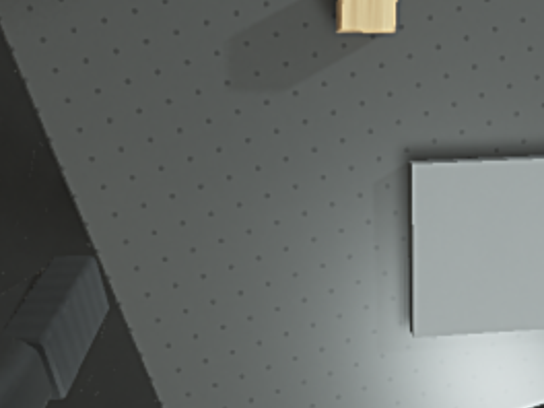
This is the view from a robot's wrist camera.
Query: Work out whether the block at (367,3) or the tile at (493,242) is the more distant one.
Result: Farther: the tile
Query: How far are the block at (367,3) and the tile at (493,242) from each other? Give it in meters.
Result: My estimate is 0.138 meters.
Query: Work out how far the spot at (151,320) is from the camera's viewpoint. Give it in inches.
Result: It's about 12.7 inches away.
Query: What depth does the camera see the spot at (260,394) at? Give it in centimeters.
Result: Roughly 33.2 centimeters.
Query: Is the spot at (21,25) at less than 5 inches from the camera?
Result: No.
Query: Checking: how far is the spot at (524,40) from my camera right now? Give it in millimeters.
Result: 278 millimeters, roughly.
